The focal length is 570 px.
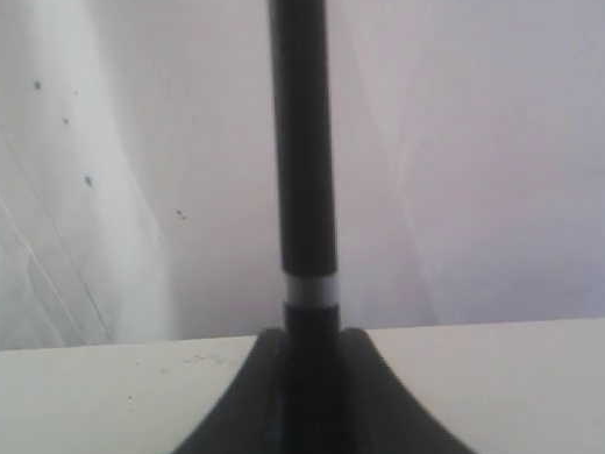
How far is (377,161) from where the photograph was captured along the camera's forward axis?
494 mm

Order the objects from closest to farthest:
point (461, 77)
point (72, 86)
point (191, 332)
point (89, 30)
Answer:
point (461, 77)
point (89, 30)
point (72, 86)
point (191, 332)

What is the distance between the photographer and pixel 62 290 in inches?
28.47

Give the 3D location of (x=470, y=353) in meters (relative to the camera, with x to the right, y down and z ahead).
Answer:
(0.122, 0.091, 0.418)

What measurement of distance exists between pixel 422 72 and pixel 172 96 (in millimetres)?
225

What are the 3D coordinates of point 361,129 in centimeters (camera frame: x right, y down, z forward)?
(5.0, -8.2, 48.5)

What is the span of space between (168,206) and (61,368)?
0.192 meters

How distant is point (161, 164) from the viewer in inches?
22.21

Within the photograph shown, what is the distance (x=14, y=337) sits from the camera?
2.652 ft

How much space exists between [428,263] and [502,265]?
0.206 feet

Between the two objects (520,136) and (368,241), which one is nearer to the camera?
(520,136)

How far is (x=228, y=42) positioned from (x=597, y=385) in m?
0.372

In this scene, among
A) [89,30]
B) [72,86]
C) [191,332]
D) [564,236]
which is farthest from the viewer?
[191,332]

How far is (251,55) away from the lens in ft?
1.575

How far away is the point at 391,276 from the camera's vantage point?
1.787 ft

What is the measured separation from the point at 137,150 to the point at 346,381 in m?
0.509

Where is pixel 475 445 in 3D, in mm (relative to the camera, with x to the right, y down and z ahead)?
(104, 131, 348)

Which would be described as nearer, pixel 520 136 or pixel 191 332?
pixel 520 136

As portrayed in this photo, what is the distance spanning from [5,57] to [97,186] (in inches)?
6.04

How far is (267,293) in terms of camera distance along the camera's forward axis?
59.4cm

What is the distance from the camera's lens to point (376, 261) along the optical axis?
54.2cm

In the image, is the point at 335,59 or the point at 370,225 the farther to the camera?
the point at 370,225

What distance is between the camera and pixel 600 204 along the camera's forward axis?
451 mm
